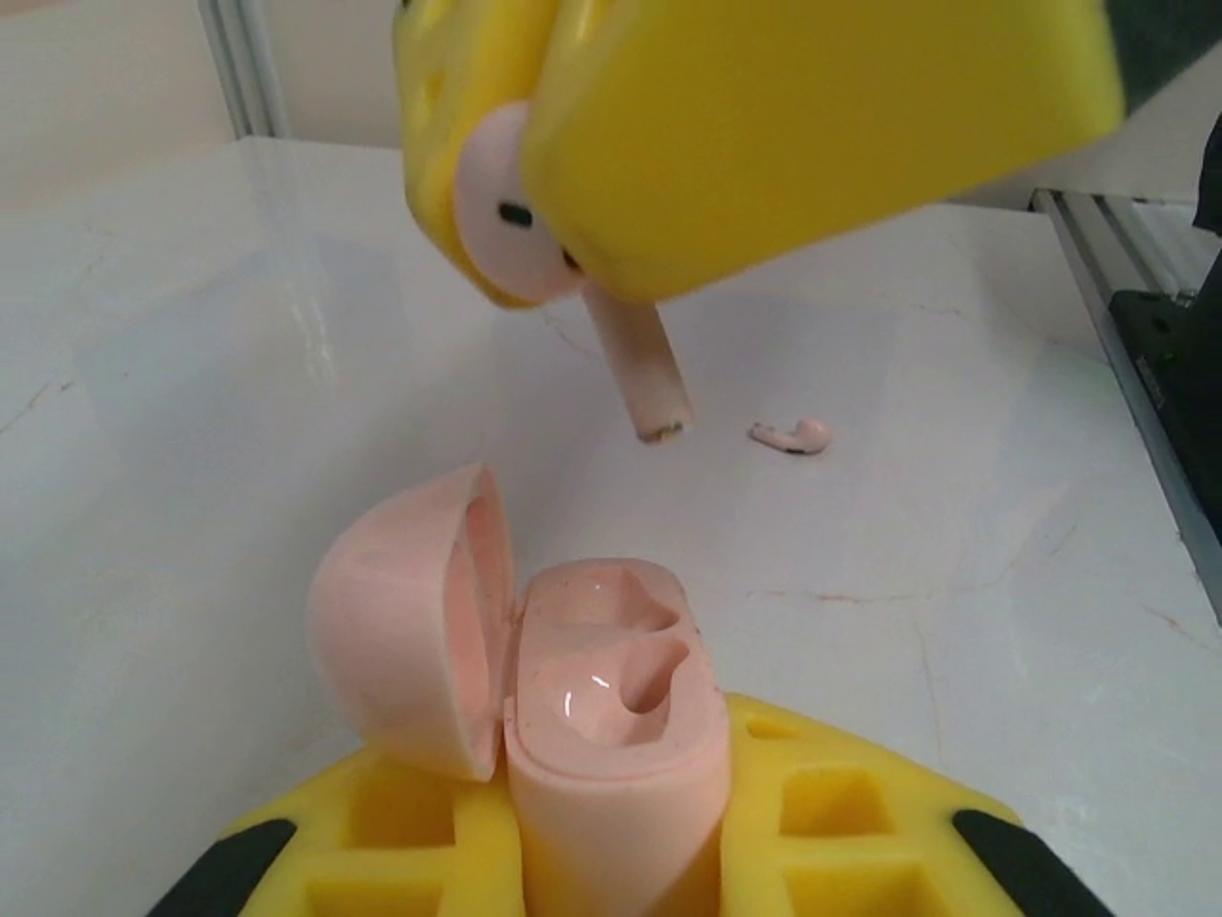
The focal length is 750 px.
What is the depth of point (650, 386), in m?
0.066
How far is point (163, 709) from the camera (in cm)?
21.4
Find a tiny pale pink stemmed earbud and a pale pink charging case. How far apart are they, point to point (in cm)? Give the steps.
Tiny pale pink stemmed earbud: pixel (506, 237), depth ≈ 6.1 cm
Pale pink charging case: pixel (596, 673), depth ≈ 7.7 cm
Offset in the image plane ≈ 4.1 cm
Depth offset = 7.7 − 6.1 = 1.6 cm
Straight-line distance = √(offset in the image plane² + depth offset²) = √(4.1² + 1.6²) = 4.4 cm
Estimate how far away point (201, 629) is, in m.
0.237
